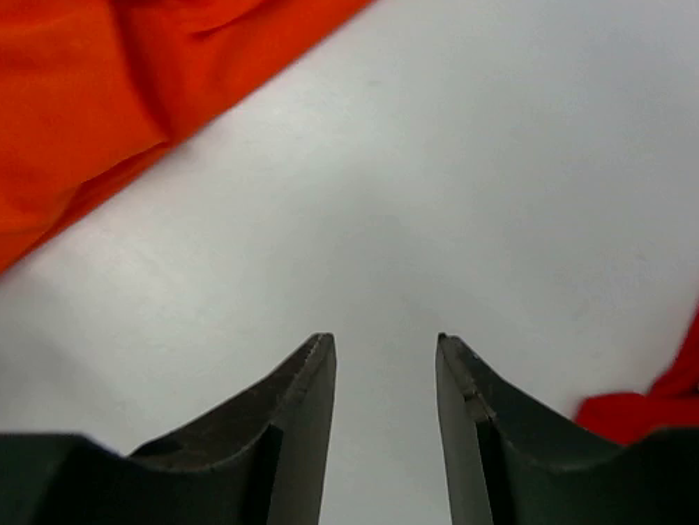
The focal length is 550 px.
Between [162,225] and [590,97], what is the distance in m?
0.286

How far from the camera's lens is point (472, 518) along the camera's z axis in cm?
8.7

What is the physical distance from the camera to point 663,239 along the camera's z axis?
1.183 feet

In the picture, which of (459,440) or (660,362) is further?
(660,362)

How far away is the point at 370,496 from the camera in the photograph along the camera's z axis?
0.382 m

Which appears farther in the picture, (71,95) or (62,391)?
(62,391)

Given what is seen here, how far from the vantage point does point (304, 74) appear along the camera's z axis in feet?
1.117

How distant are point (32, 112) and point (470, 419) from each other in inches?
12.71

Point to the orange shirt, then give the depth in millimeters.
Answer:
(83, 76), 315 millimeters

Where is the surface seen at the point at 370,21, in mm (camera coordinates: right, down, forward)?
(13, -147, 337)

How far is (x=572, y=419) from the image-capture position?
37.7 centimetres

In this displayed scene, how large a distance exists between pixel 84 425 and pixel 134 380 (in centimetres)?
4.6

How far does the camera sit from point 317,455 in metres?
0.122

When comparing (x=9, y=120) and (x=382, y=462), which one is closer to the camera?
(x=9, y=120)

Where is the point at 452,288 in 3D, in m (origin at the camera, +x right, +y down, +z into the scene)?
(0.069, 0.017, 0.362)

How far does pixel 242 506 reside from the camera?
0.065 meters

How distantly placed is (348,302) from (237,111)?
0.138 metres

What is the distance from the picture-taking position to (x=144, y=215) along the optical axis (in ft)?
1.155
